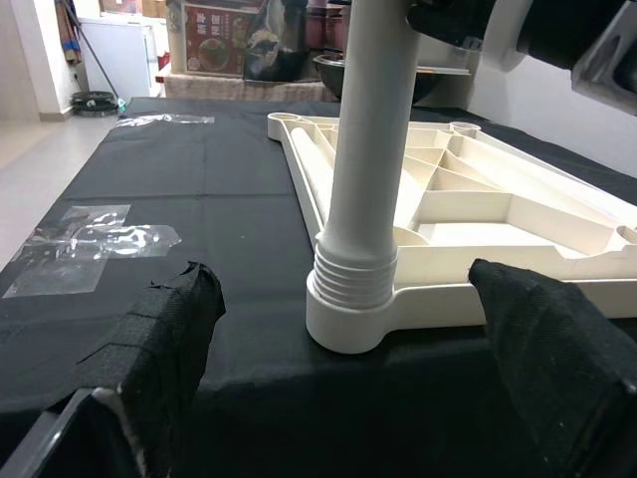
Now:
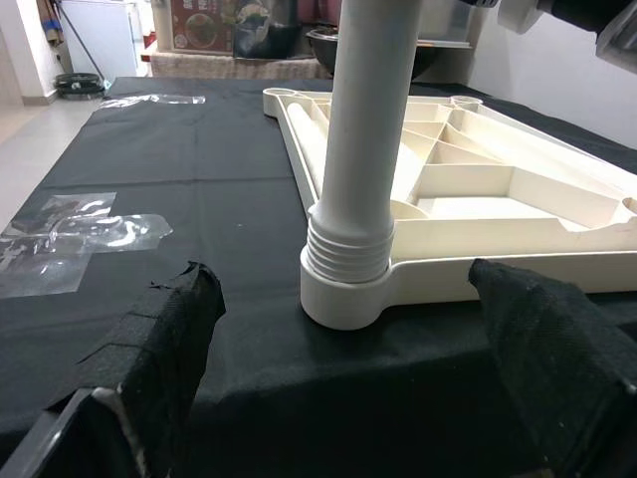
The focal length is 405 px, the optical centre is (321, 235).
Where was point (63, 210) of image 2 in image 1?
[82, 220]
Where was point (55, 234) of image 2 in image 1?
[75, 241]
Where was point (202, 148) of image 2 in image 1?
[211, 166]
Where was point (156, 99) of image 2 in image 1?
[169, 118]
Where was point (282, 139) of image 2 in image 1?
[285, 162]
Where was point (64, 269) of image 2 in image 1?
[82, 272]
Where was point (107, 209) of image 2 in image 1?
[122, 220]
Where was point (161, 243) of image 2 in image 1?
[170, 251]
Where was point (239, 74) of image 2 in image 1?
[248, 95]
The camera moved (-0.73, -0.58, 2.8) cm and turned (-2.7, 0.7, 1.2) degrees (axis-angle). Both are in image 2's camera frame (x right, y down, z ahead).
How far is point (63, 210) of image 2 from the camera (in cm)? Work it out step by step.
In image 1: (82, 220)
Lens distortion: small
Without the rotation = (82, 220) rotated by (2.7, -0.7, -1.2) degrees = (74, 206)
Shift in x = 74 - 63 = 11 px
Pixels from centre = 74 - 321 = -247 px
Depth = (focal length × move right - pixels from centre × move ahead) / shift = (405 × (-0.73) - (-247) × 2.8) / 11 = (-295.65 - (-691.6)) / 11 = 395.95 / 11 = 36.0 cm
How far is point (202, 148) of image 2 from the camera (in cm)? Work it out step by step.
In image 1: (211, 166)
Lens distortion: small
Without the rotation = (211, 166) rotated by (2.7, -0.7, -1.2) degrees = (203, 148)
Shift in x = 203 - 202 = 1 px, too small to triangulate
Depth by eye ≈ 52.2 cm
